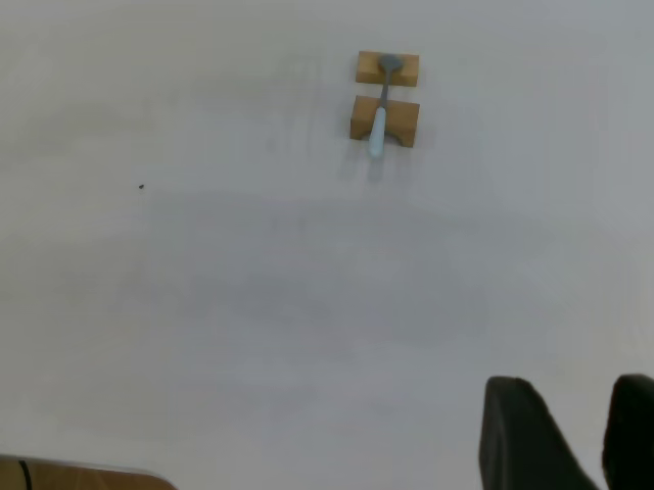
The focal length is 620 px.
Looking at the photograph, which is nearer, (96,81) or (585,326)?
(585,326)

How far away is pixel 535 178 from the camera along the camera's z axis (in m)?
0.56

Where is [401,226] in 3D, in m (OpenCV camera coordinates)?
(0.069, -0.022, 0.541)

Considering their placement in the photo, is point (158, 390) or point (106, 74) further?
point (106, 74)

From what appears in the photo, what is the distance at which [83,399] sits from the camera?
466mm

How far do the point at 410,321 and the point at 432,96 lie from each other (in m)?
0.24

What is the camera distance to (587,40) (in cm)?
65.1

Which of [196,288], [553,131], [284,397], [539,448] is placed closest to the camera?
[539,448]

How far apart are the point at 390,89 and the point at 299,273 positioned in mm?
224

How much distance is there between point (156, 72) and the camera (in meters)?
0.63

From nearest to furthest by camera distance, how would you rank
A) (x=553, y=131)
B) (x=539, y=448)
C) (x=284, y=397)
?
(x=539, y=448) < (x=284, y=397) < (x=553, y=131)

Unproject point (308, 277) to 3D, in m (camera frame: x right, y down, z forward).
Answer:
(-0.012, 0.022, 0.516)

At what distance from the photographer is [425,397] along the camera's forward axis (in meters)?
0.47

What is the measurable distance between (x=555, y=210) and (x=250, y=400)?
1.011 ft

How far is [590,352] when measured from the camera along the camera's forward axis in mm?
484

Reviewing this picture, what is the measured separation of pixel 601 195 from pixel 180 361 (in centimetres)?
38.9

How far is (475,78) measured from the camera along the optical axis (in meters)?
0.62

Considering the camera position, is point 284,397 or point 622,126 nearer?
point 284,397

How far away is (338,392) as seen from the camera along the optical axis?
0.47 metres

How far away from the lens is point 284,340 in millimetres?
488

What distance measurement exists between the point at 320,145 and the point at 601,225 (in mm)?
258

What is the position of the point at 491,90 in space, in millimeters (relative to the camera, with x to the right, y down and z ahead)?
(166, -159, 617)
